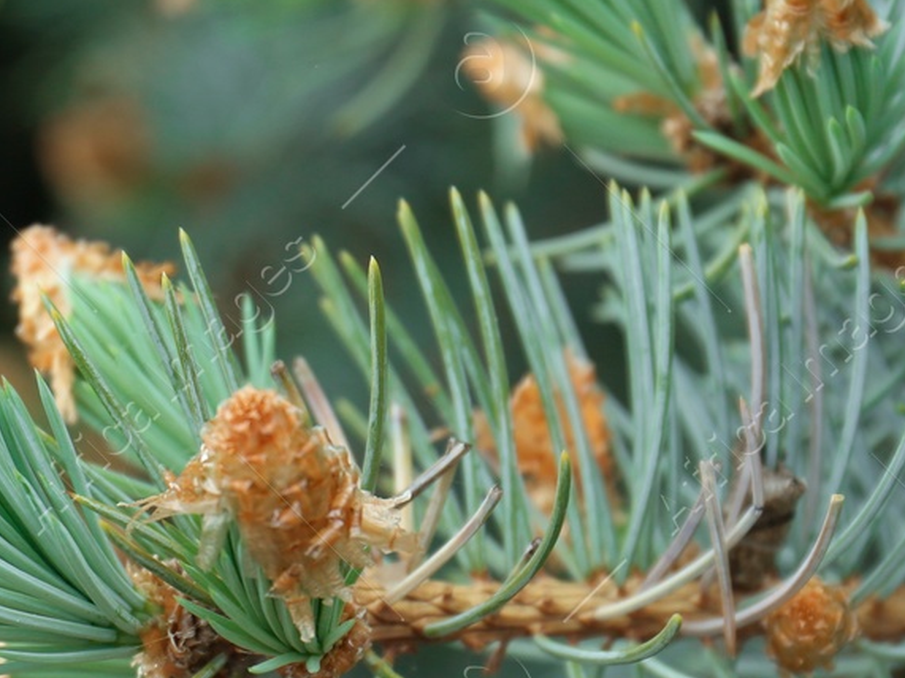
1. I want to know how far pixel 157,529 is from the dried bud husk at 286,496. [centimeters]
0.8
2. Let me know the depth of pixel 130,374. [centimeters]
12.5
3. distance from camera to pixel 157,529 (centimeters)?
11.3
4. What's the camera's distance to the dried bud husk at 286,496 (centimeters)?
10.8
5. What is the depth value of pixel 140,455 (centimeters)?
12.3
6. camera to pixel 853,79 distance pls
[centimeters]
13.0
